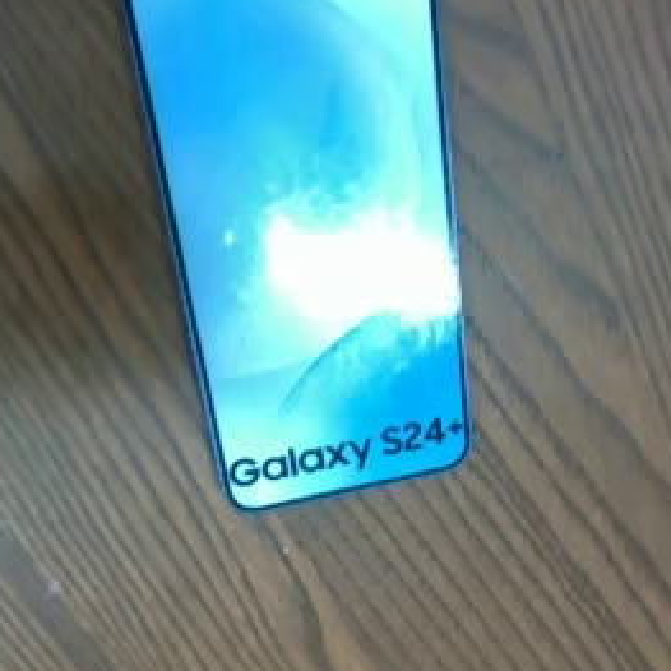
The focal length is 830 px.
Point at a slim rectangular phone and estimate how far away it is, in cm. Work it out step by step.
Location: (292, 75)
Opposite edges: (174, 252), (453, 221)
Size in pixels = √((453 - 174)² + (252 - 221)²) = 281 px
Actual size ≈ 7.5 cm
Distance from the camera = focal length × actual size / size in pixels = 830 × 7.5 / 281 = 22.2 cm
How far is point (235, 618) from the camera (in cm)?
27.0
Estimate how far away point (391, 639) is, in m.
0.282
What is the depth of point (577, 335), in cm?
24.9
